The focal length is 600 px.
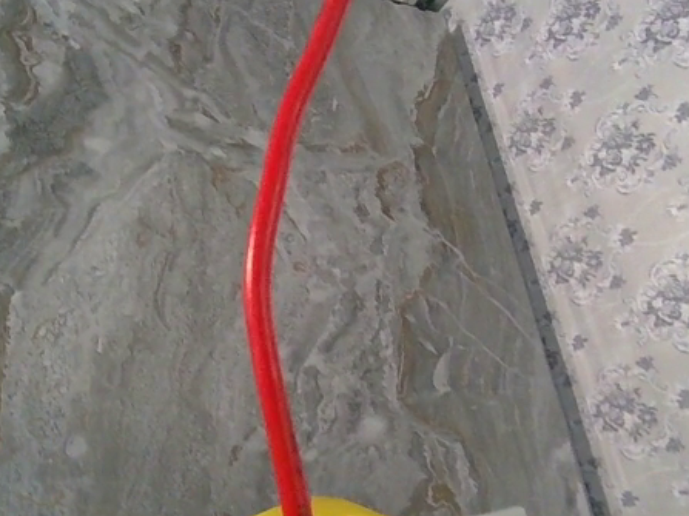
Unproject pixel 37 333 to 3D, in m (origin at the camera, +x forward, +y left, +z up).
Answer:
(0.295, 0.157, -0.038)

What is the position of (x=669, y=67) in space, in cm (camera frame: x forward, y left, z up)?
(42.1, -21.4, 12.6)

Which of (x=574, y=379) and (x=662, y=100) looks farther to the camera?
(x=574, y=379)

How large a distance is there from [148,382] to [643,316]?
0.332m

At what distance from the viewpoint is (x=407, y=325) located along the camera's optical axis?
1.357ft

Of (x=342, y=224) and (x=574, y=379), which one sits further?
(x=574, y=379)

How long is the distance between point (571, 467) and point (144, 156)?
1.194ft

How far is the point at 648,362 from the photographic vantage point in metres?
0.421

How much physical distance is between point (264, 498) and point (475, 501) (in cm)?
14.6

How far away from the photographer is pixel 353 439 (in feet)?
1.174

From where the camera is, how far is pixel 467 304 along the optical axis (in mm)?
449

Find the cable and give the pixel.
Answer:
(258, 302)

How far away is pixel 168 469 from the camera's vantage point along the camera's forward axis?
29.9 cm

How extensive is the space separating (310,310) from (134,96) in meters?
0.177

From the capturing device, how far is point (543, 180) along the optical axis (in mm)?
504

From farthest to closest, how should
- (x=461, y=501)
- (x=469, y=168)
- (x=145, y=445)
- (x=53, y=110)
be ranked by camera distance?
(x=469, y=168) > (x=461, y=501) > (x=53, y=110) > (x=145, y=445)

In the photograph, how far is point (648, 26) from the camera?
43.5 cm

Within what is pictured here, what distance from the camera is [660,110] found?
42.4 centimetres
